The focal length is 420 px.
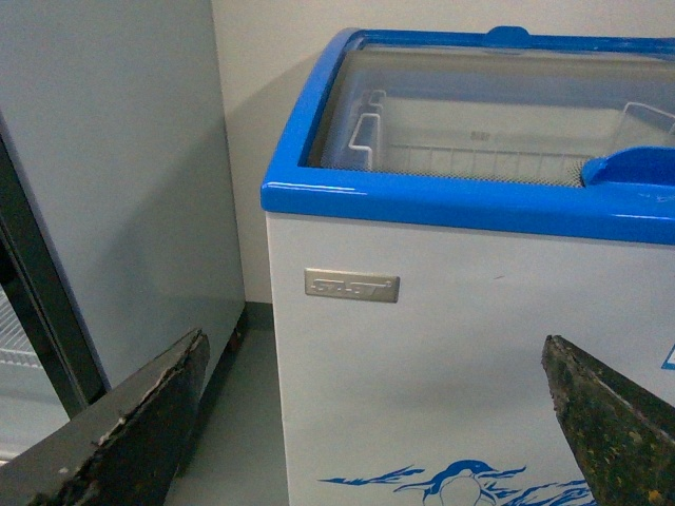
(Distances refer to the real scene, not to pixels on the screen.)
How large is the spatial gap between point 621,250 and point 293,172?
23.1 cm

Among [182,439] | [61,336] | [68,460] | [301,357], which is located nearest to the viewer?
[68,460]

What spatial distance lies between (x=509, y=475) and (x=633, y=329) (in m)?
0.205

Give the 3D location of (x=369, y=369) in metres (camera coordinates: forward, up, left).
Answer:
(0.370, -0.097, -0.029)

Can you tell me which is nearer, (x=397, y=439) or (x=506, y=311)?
(x=506, y=311)

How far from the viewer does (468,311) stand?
1.066ft

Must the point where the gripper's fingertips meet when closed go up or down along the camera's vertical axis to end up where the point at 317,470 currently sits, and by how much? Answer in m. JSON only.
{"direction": "down", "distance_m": 0.210}

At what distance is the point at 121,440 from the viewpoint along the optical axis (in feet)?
0.218

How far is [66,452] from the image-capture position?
0.062 metres

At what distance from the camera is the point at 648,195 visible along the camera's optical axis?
27.8 centimetres

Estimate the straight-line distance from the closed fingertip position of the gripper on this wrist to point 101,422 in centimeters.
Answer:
5.8

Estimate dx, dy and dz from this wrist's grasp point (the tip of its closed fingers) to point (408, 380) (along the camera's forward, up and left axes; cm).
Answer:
(26.8, -8.5, -5.4)

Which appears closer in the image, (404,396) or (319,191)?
(319,191)

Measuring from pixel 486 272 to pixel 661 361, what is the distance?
16.4 cm

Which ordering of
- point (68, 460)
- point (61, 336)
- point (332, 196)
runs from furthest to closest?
point (61, 336), point (332, 196), point (68, 460)

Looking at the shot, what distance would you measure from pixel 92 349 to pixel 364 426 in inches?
15.00

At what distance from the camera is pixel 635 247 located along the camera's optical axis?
0.279m

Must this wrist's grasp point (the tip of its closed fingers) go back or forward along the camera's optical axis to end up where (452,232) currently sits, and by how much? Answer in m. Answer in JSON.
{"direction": "forward", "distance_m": 0.190}

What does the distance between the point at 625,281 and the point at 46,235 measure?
1.808 feet

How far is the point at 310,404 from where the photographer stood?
0.406 meters

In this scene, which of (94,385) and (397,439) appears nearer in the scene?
(397,439)

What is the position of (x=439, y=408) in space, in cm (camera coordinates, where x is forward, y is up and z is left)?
(38.2, -13.6, -9.3)

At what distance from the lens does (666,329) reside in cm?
31.1

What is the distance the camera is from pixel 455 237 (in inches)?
11.57

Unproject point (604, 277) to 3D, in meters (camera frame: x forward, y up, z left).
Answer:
(0.295, -0.013, -0.189)

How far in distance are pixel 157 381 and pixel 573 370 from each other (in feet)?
0.275

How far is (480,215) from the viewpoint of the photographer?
0.918 feet
